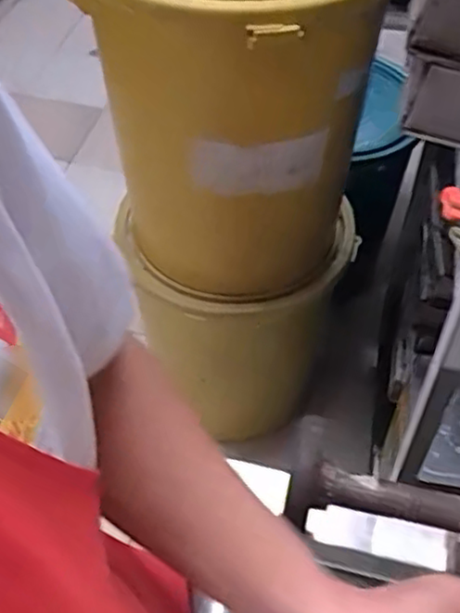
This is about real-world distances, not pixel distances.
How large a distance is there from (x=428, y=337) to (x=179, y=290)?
0.46 meters

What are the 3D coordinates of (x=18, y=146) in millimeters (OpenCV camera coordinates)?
(-85, -64, 270)

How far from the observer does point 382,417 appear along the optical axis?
1.70 metres

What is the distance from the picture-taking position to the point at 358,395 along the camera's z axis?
5.726 ft

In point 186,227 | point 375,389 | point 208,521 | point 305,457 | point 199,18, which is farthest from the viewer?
point 375,389

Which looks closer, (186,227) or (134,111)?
(134,111)

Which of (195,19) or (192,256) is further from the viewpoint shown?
(192,256)

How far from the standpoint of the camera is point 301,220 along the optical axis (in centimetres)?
125.3

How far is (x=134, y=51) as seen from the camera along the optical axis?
1.02 m

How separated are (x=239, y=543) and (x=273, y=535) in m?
0.02

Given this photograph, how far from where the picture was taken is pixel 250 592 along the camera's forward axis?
41.9cm

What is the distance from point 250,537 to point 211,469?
0.155 ft

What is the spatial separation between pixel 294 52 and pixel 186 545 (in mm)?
611

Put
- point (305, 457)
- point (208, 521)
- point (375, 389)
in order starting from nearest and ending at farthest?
point (208, 521) → point (305, 457) → point (375, 389)

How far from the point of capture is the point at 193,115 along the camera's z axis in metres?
1.05

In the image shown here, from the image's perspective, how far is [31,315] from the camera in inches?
11.19

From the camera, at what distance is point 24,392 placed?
0.26 meters

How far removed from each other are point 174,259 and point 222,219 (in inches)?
4.52

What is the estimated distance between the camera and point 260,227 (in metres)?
1.27

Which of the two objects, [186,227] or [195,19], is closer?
[195,19]

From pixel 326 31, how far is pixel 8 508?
0.68m

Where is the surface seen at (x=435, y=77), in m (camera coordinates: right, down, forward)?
(0.232, -0.259, 0.752)

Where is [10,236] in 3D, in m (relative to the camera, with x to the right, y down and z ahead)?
(-0.085, -0.027, 0.263)
